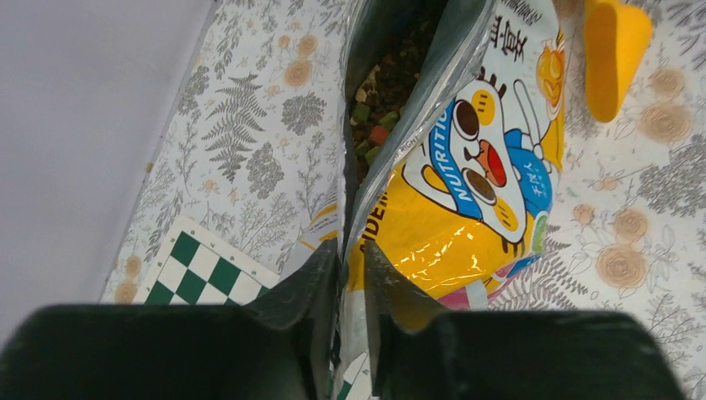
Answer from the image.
The spot at (469, 278) is at a depth of 17.2 centimetres.
The spot at (446, 293) is at a depth of 16.9 centimetres.
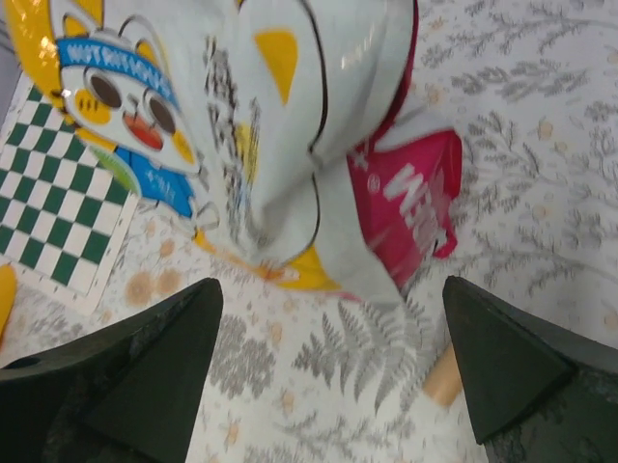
The spot at (52, 298) is at a depth of 52.0 centimetres.
The spot at (343, 271) is at a depth of 23.1 centimetres.
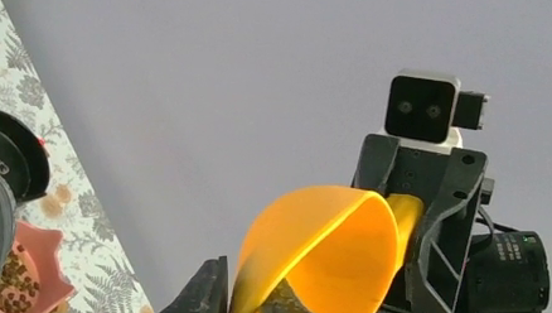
The spot at (125, 141) is at a depth of 88.7 centimetres.
The spot at (238, 217) is at a depth of 85.9 centimetres.
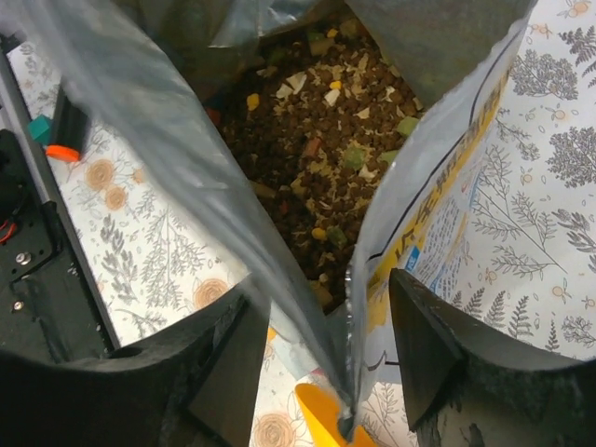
The spot at (9, 348) is at a depth of 47.4 centimetres.
The spot at (551, 94) is at a depth of 37.6 centimetres.
